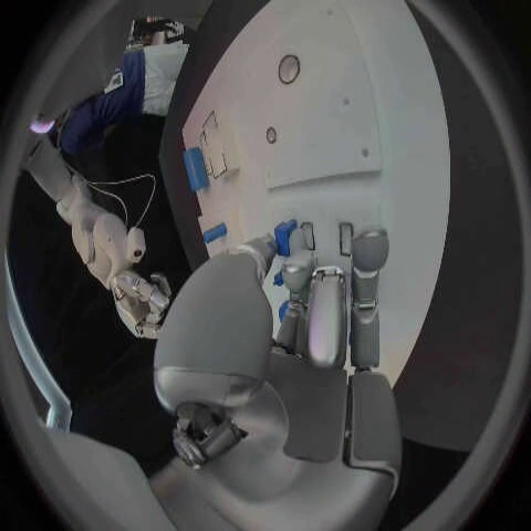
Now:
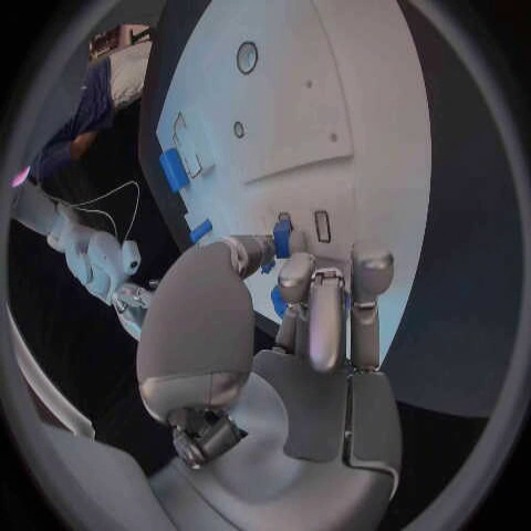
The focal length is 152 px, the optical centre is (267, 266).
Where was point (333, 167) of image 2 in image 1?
[361, 182]
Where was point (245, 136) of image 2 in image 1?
[276, 142]
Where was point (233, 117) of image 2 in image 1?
[268, 123]
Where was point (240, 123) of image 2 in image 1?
[274, 129]
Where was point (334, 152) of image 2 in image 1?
[364, 166]
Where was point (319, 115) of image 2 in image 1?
[352, 131]
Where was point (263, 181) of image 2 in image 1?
[289, 189]
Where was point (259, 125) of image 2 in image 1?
[293, 133]
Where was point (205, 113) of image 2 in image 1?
[238, 115]
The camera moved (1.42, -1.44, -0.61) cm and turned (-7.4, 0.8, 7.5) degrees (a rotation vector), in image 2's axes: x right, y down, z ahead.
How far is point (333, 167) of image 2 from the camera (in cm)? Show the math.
Same point in image 1: (361, 182)
Lens distortion: too large to triangulate
Depth ~ 9.2 cm
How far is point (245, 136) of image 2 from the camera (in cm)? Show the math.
Same point in image 1: (276, 142)
Lens distortion: too large to triangulate
Depth ~ 11.4 cm
